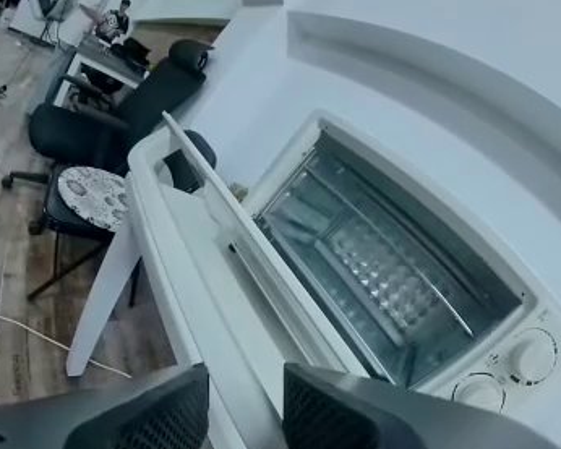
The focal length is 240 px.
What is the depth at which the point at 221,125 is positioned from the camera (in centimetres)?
113.7

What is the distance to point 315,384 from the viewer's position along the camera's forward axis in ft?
0.241

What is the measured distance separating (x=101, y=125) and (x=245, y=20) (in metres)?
0.884

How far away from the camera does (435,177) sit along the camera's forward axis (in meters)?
0.661

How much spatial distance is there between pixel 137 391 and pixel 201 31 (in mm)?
2518

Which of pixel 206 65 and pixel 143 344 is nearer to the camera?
pixel 143 344

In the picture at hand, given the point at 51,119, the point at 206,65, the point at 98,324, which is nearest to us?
the point at 98,324

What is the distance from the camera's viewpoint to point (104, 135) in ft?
2.785

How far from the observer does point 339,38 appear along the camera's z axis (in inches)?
35.87

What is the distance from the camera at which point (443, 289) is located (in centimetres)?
24.5

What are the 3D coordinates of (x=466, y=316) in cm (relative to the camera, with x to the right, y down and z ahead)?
(20.2, 9.3, 22.3)

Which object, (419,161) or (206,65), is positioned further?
(206,65)

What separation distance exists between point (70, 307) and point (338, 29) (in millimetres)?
1561

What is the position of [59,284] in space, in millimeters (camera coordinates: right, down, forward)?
(-927, 238, 764)

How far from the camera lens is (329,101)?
0.916 meters

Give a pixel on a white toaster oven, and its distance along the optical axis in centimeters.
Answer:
(394, 261), 28.7 centimeters

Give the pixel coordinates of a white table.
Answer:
(167, 243)

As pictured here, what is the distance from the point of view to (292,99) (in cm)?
102.0

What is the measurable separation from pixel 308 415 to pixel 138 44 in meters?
3.150
